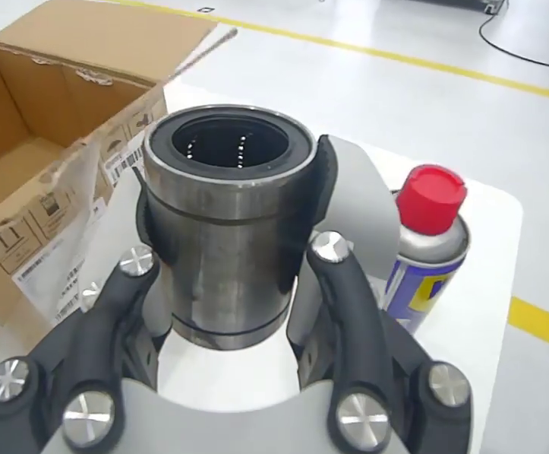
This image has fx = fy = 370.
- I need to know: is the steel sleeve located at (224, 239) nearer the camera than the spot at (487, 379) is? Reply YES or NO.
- YES
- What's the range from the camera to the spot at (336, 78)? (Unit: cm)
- 198.6 cm
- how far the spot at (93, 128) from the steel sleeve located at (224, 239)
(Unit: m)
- 0.427 m
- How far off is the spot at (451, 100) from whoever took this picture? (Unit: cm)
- 184.5 cm
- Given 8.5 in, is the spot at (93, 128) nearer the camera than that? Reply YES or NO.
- NO
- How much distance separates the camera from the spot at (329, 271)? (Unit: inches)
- 3.3 in
